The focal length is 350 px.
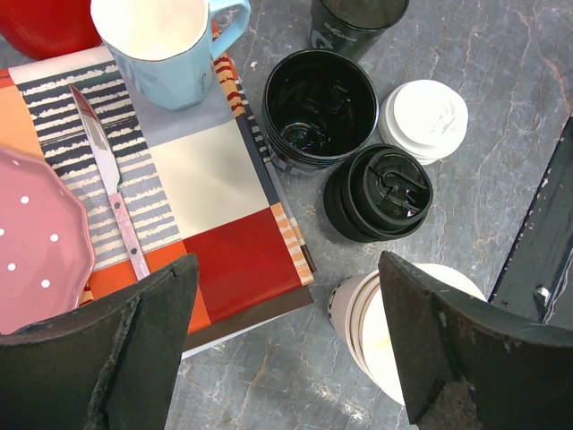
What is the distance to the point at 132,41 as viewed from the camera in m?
0.25

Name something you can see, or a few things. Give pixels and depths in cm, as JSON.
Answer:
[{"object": "striped placemat", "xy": [206, 170], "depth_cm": 35.2}, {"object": "black lid", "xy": [378, 193], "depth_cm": 30.5}, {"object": "glossy black mug", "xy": [318, 107], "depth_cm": 32.9}, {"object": "white lid", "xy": [423, 118], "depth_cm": 36.1}]

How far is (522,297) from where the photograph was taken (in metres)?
0.38

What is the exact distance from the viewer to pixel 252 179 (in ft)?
1.16

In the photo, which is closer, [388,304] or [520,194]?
[388,304]

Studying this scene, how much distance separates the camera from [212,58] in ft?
1.04

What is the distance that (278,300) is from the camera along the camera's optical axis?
1.128 ft

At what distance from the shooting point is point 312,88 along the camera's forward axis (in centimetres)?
31.1

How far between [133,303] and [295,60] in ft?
0.77

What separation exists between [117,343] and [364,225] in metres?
0.25

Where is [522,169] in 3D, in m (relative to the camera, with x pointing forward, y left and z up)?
(0.409, -0.272, 0.054)

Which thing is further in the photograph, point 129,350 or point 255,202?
point 255,202

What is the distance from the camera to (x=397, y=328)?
0.12 meters

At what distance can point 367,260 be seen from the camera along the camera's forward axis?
14.43 inches

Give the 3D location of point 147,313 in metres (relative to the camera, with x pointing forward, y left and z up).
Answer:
(0.099, 0.041, -0.028)

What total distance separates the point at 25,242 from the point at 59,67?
0.17 m

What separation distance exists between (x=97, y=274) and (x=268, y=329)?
6.64 inches
